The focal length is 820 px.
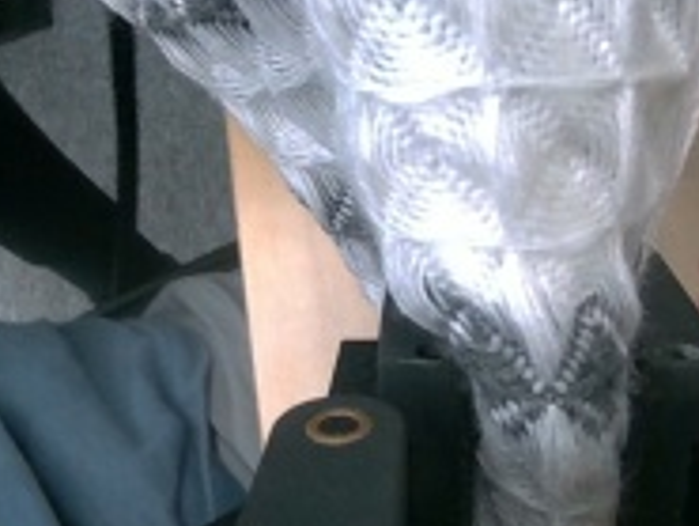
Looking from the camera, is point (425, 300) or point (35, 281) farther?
point (35, 281)

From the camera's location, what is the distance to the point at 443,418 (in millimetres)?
76

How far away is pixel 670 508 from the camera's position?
0.08 meters

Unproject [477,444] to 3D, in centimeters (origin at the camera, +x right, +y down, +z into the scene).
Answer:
(1.2, 1.7, 7.7)

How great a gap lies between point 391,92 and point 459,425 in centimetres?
3.2

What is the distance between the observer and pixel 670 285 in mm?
87

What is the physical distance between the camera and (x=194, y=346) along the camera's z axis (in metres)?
0.34

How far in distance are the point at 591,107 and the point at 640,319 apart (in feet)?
0.09

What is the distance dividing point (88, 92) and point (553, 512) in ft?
4.08

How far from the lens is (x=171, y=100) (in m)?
1.17

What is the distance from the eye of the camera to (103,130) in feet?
3.93

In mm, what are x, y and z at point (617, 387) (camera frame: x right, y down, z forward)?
(25, 11, 73)

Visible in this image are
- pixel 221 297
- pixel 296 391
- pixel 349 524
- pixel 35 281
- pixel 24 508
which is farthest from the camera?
pixel 35 281

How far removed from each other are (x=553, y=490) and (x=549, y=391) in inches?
0.40

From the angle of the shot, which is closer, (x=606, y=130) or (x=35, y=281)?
(x=606, y=130)

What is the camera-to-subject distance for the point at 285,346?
0.29m

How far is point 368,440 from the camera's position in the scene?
0.07 m
